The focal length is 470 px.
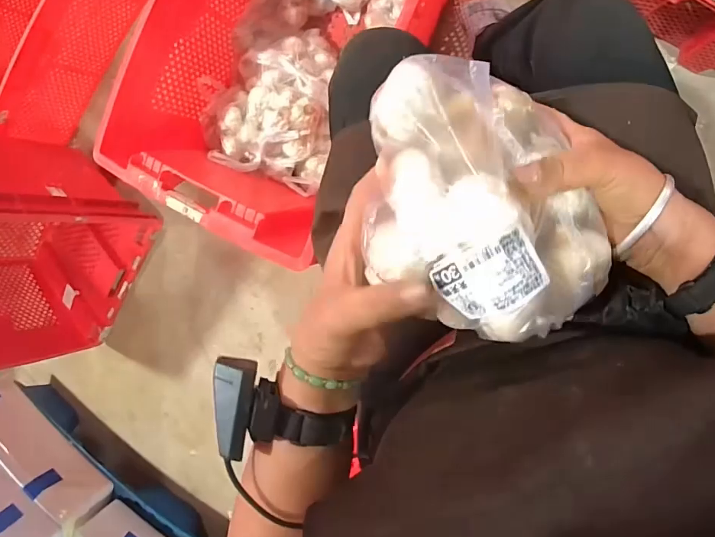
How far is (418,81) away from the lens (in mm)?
258

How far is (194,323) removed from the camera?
1015 millimetres

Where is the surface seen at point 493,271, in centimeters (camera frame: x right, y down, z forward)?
(7.1, 0.3, 23.9)

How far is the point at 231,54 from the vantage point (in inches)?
33.40

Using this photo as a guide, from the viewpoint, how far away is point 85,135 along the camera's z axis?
100.8 centimetres

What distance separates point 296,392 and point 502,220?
0.571 ft

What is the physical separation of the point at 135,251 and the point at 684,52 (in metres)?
1.23

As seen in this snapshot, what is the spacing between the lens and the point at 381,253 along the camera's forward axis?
0.27 metres

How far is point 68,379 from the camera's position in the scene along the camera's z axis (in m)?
1.13

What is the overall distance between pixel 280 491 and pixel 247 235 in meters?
0.38

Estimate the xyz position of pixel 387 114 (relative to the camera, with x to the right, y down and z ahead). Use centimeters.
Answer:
(1.8, -9.3, 27.3)

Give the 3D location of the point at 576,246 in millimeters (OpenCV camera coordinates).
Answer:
(125, -10, 248)

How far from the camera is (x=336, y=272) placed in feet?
0.95

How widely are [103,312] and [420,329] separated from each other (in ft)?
3.09

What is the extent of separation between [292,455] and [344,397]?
2.21 inches

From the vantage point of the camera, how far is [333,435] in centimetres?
31.3

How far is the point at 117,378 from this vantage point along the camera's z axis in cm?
109.2

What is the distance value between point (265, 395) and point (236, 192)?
1.730ft
